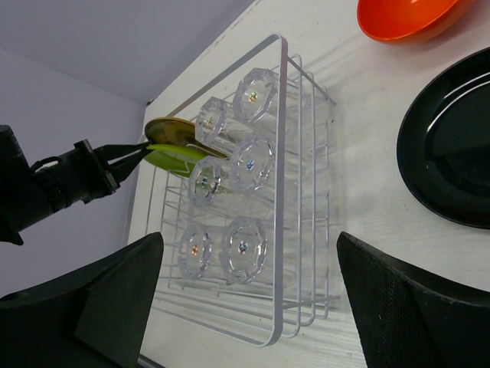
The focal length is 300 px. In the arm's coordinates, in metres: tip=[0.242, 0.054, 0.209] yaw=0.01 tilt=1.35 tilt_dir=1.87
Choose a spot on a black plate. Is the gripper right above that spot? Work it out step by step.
Black plate: at (442, 149)
Spot straight below the gripper: (422, 254)
Offset right in the image ≈ 0.037 m
Offset up in the image ≈ 0.089 m
Image right, in the arm's axes = (cos(yaw), sin(yaw)) = (cos(0.01), sin(0.01)) = (1.000, 0.010)
Image up, in the arm's axes = (-sin(yaw), cos(yaw)) = (-0.010, 1.000)
Move = offset right × image right + offset up × image up = 0.037 × (1.000, 0.010) + 0.089 × (-0.010, 1.000) = (0.036, 0.089) m
Goal = tip + move = (0.242, 0.054) + (0.036, 0.089) = (0.278, 0.143) m
Length of the move = √(0.036² + 0.089²) = 0.096 m
Lined up (within 0.02 m)? 0.096 ≥ 0.02, so no
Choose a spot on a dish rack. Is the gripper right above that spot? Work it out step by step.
Dish rack: at (256, 314)
Spot straight below the gripper: (422, 254)
Offset right in the image ≈ -0.220 m
Offset up in the image ≈ -0.060 m
Image right, in the arm's axes = (cos(yaw), sin(yaw)) = (cos(0.01), sin(0.01)) = (1.000, 0.010)
Image up, in the arm's axes = (-sin(yaw), cos(yaw)) = (-0.010, 1.000)
Move = offset right × image right + offset up × image up = -0.220 × (1.000, 0.010) + (-0.060) × (-0.010, 1.000) = (-0.219, -0.062) m
Goal = tip + move = (0.242, 0.054) + (-0.219, -0.062) = (0.023, -0.008) m
Length of the move = √((-0.219)² + (-0.062)²) = 0.228 m
Lined up (within 0.02 m)? 0.228 ≥ 0.02, so no
